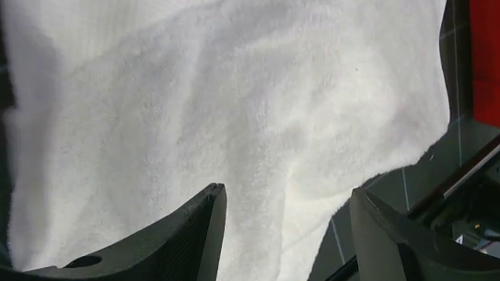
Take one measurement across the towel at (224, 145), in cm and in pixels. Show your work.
Real size ~ 29.6 cm
Endpoints: (11, 145), (428, 145)
Size in the image = 428 - 11 = 417 px
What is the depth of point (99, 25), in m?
0.201
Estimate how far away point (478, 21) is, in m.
0.380
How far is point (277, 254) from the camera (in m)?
0.239
